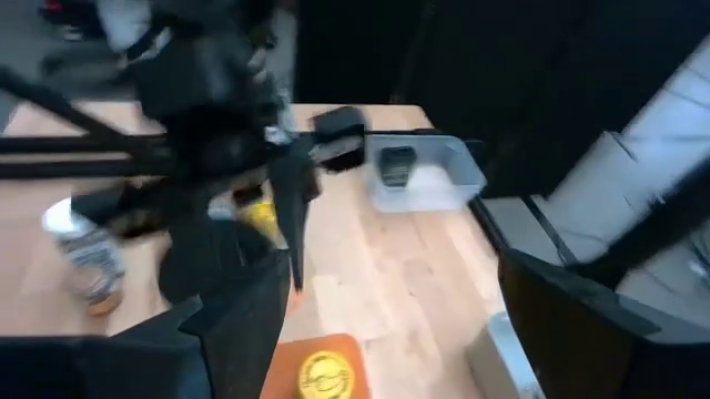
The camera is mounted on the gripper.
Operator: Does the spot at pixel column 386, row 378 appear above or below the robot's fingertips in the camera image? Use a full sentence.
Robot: In the camera image, the spot at pixel column 386, row 378 is below the robot's fingertips.
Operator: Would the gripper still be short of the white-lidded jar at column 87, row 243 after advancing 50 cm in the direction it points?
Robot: no
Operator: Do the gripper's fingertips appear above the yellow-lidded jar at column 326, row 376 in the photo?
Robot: Yes.
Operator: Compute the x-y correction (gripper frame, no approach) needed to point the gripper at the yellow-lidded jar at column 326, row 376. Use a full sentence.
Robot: Aligning the claw with the yellow-lidded jar at column 326, row 376 in the gripper frame takes 3.7 cm left and 18.9 cm down.
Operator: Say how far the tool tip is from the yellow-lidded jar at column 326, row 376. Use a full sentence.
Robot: Measured at the fingertips, my distance to the yellow-lidded jar at column 326, row 376 is 23.6 cm.
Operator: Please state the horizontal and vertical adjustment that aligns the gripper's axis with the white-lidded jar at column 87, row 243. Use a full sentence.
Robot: The sideways and vertical offset from the gripper's axis to the white-lidded jar at column 87, row 243 is 29.3 cm left and 11.6 cm down.
